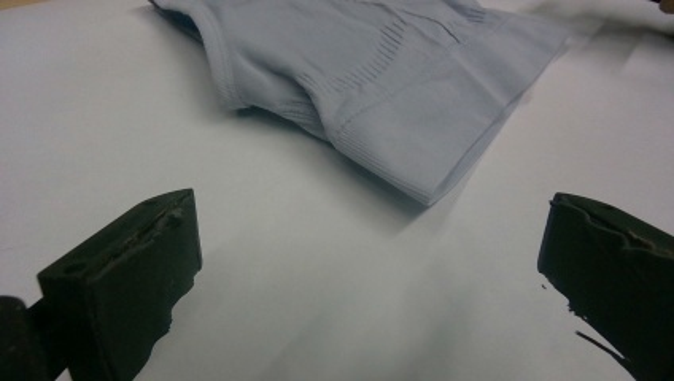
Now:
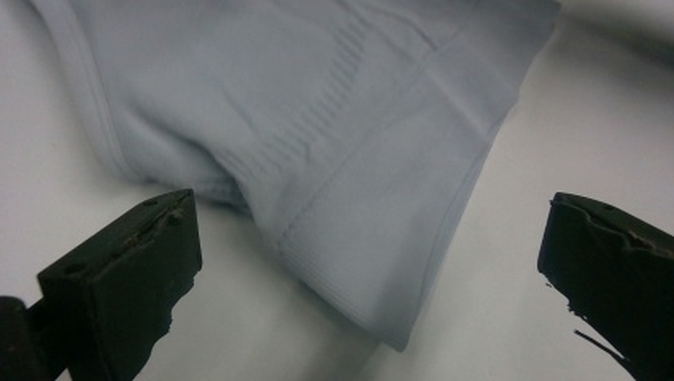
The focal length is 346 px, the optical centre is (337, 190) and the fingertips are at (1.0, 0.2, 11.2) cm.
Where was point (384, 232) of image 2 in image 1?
[416, 143]
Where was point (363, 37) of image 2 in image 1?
[402, 30]
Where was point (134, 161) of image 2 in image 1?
[241, 87]
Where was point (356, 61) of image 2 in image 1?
[397, 44]
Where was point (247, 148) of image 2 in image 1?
[318, 78]
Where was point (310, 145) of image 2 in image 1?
[362, 85]
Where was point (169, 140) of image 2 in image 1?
[266, 72]
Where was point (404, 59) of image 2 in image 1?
[434, 44]
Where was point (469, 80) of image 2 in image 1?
[488, 65]
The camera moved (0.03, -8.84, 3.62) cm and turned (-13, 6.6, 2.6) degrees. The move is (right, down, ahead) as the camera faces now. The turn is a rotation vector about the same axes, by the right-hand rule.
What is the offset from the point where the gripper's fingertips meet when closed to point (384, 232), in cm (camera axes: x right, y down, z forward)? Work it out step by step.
Same point in image 1: (416, 143)
Lens distortion: small
With the camera's turn undone = (416, 143) rotated by (13, -6.6, -2.6) degrees = (374, 58)
Disparity in y = 58 - 232 = -174 px
Pixels from centre = 58 - 190 = -132 px
Depth = (focal length · move down - pixels from centre · move ahead) / disparity = (346 · (-8.84) - (-132) · 3.62) / (-174) = (-3058.64 - (-477.84)) / (-174) = -2580.8 / (-174) = 14.8 cm
Right of the camera = (x - centre x) · depth / focal length = (384 - 337) · 14.8 / 346 = 2.0 cm
Down from the camera = (y - centre y) · depth / focal length = (232 - 190) · 14.8 / 346 = 1.8 cm
Offset = (right, down, depth) - fingertips = (2.0, 1.8, 14.8) - (1.0, 0.2, 11.2) = (1.0, 1.6, 3.6) cm
Between the fingers? no
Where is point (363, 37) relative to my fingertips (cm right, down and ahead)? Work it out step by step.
Same point in image 1: (402, 30)
Lens distortion: small
With the camera's turn undone = (402, 30) rotated by (13, -6.6, -2.6) degrees = (358, -77)
Disparity in y = -77 - 37 = -114 px
Pixels from centre = -77 - 190 = -267 px
Depth = (focal length · move down - pixels from centre · move ahead) / disparity = (346 · (-8.84) - (-267) · 3.62) / (-114) = (-3058.64 - (-966.54)) / (-114) = -2092.1 / (-114) = 18.4 cm
Right of the camera = (x - centre x) · depth / focal length = (363 - 337) · 18.4 / 346 = 1.4 cm
Down from the camera = (y - centre y) · depth / focal length = (37 - 190) · 18.4 / 346 = -8.1 cm
Offset = (right, down, depth) - fingertips = (1.4, -8.1, 18.4) - (1.0, 0.2, 11.2) = (0.4, -8.3, 7.2) cm
Between the fingers? no
